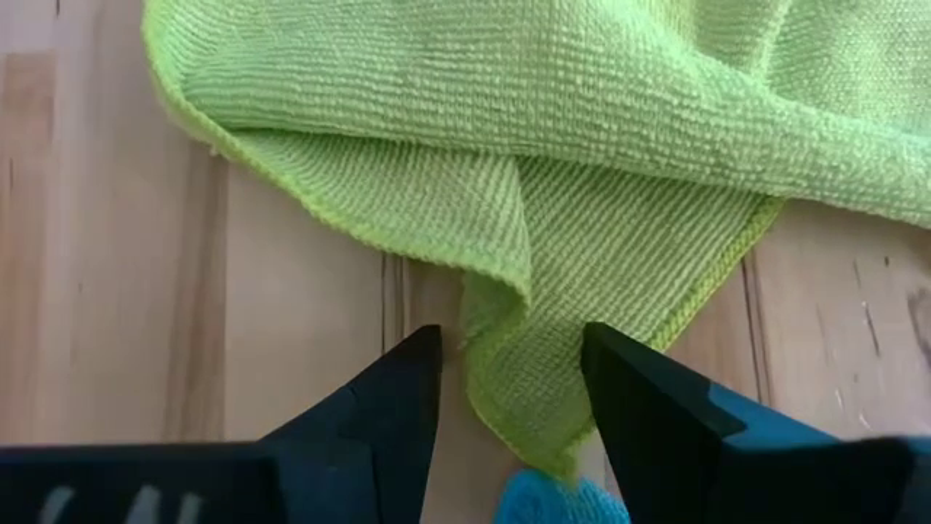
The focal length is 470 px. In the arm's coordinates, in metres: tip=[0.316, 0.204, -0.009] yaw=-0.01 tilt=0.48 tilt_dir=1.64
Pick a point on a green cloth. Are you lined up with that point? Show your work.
Green cloth: pixel (531, 350)
Going straight down, the gripper lands at: (518, 344)
Error right in the picture ≈ 0.003 m
Error up in the picture ≈ -0.001 m
Picture right, in the arm's axes = (cos(yaw), sin(yaw)) = (cos(-0.01), sin(-0.01)) = (1.000, -0.010)
Picture up, in the arm's axes = (-sin(yaw), cos(yaw)) = (0.010, 1.000)
Move = error right × picture right + error up × picture up = 0.003 × (1.000, -0.010) + (-0.001) × (0.010, 1.000) = (0.003, -0.001) m
New position = tip + move = (0.316, 0.204) + (0.003, -0.001) = (0.319, 0.203) m
Distance to move = √(0.003² + (-0.001)²) = 0.003 m
Lined up (within 0.02 m)? 0.003 < 0.02, so yes
